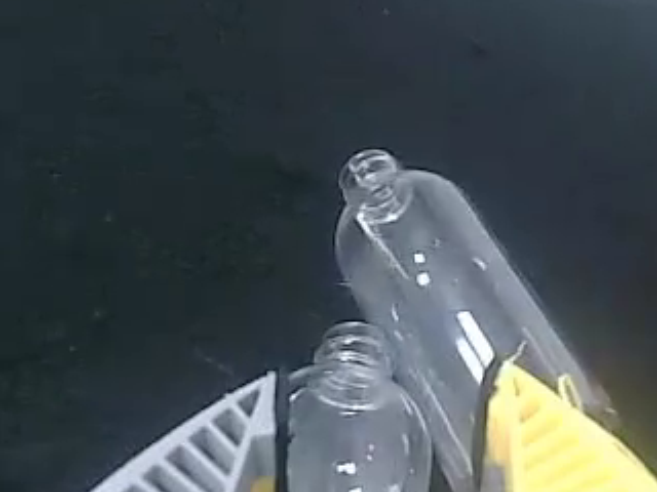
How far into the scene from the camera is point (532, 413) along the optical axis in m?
0.12

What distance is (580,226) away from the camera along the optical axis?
31.3cm

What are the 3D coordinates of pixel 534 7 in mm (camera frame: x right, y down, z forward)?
(94, -109, 422)

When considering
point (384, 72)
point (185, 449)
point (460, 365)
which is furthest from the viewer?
point (384, 72)

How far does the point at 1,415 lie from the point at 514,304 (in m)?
0.13

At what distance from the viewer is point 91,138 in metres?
0.31

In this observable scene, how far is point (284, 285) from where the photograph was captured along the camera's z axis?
275 mm

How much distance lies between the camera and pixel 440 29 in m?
0.40

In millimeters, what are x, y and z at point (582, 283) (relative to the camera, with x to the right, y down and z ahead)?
(81, 12, 293)

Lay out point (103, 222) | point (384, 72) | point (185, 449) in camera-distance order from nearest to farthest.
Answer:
point (185, 449)
point (103, 222)
point (384, 72)

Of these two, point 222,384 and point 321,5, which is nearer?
point 222,384

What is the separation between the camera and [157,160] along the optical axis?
0.31 metres

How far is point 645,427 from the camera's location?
9.92 inches

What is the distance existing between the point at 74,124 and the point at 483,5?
194mm

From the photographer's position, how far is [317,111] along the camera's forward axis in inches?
13.44

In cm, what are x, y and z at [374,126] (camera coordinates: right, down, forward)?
(1.7, -4.4, 34.0)

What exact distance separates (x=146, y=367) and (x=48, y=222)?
63 millimetres

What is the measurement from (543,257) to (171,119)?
0.441 ft

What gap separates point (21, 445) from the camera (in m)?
0.23

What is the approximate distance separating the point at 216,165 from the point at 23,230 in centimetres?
6.5

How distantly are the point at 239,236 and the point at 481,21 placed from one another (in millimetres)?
178

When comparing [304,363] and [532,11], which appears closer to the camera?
[304,363]

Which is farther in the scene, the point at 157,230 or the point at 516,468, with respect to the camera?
the point at 157,230
